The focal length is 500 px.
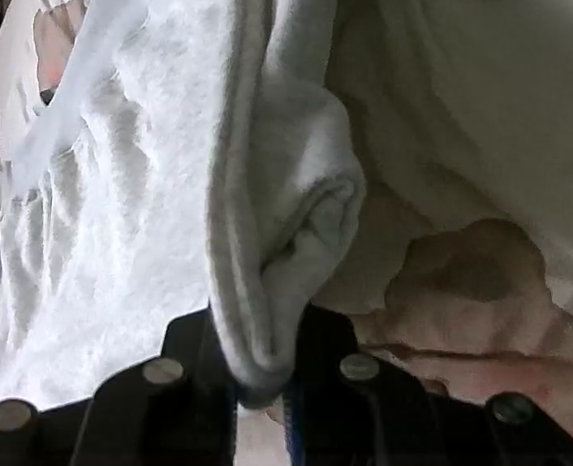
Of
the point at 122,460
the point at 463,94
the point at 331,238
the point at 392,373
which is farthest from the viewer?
the point at 463,94

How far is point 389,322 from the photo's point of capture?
215mm

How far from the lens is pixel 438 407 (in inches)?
3.04

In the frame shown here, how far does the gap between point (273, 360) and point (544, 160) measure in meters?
0.13

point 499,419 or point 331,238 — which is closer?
point 499,419

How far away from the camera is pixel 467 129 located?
18.6cm

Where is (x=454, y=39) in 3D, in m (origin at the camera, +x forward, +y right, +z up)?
(0.184, 0.070, 0.076)

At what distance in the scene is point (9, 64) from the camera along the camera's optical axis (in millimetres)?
527

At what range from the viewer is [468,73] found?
0.599 ft

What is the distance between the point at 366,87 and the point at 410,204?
55 mm

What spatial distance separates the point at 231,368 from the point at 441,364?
0.454 feet

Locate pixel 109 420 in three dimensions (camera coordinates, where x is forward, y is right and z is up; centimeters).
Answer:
(6.9, -2.6, -2.9)

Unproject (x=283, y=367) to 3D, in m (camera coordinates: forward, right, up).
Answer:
(0.088, 0.000, -0.024)

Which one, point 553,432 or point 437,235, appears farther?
point 437,235

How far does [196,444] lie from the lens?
7.2 centimetres

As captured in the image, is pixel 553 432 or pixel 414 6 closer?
pixel 553 432

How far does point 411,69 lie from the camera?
198 mm

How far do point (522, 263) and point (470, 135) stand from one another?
0.05 metres

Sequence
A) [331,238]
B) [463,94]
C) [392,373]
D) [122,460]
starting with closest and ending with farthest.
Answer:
[122,460]
[392,373]
[331,238]
[463,94]

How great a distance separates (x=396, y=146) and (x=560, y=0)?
0.301ft

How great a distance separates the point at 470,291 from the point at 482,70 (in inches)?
3.43

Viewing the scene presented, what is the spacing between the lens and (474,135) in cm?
18.4

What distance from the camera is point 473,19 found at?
17.6cm
